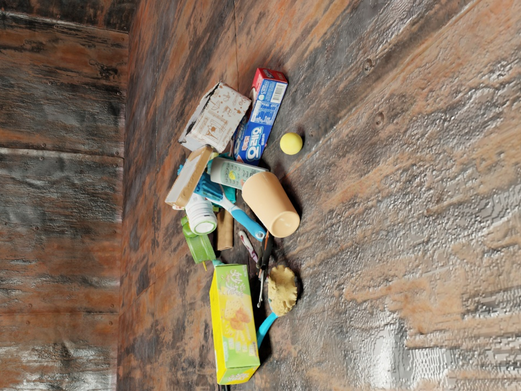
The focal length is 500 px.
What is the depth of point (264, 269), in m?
0.893
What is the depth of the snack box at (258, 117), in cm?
105.1
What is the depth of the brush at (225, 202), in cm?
111.7
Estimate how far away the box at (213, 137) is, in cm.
105.2
